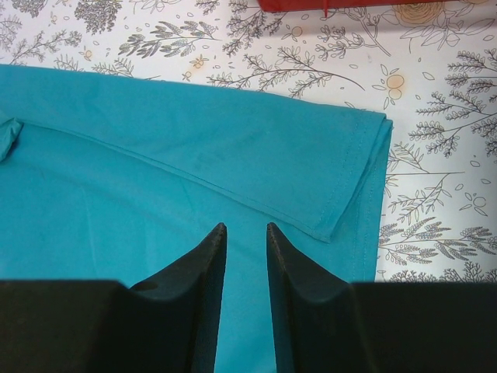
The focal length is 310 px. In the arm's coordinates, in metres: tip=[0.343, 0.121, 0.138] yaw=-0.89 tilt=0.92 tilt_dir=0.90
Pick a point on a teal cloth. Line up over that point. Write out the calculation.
Teal cloth: at (121, 169)
Going straight down, the gripper lands at: (286, 214)
Gap right in the image ≈ -0.169 m
Gap up in the image ≈ 0.043 m
Image right, in the arm's axes = (cos(yaw), sin(yaw)) = (cos(-0.89), sin(-0.89)) = (0.629, -0.777)
Image up, in the arm's axes = (-sin(yaw), cos(yaw)) = (0.777, 0.629)
Move = gap right · image right + gap up · image up = -0.169 · (0.629, -0.777) + 0.043 · (0.777, 0.629) = (-0.073, 0.158) m
Target = tip + move = (0.343, 0.121) + (-0.073, 0.158) = (0.270, 0.279) m
Length of the move = √((-0.073)² + 0.158²) = 0.174 m
Already lined up (within 0.02 m)? 0.174 ≥ 0.02, so no
